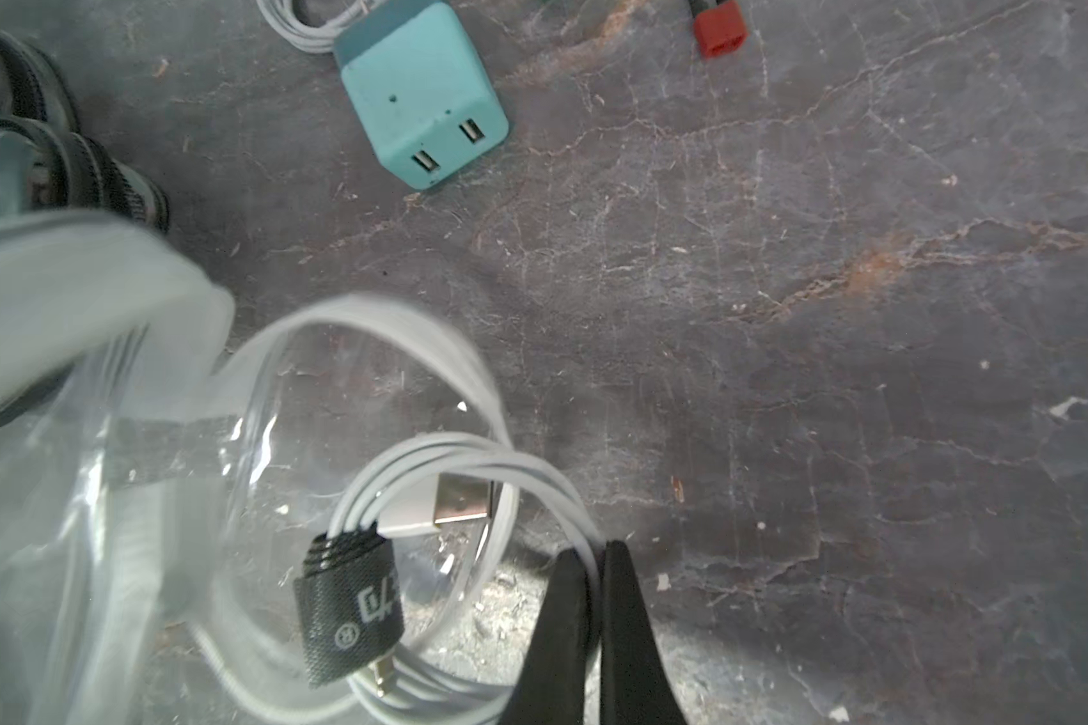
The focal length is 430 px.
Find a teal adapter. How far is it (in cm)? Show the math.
Position in the image: (417, 85)
Endpoints: (358, 115), (478, 55)
Apparent span = √((478 − 358)² + (115 − 55)²) = 134 px
Actual span ≈ 4.1 cm
Depth = focal length × actual span ÷ apparent span = 430 × 4.1 ÷ 134 = 13.2 cm
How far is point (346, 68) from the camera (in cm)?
13.5
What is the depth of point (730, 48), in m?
0.137
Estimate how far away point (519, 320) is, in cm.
14.3
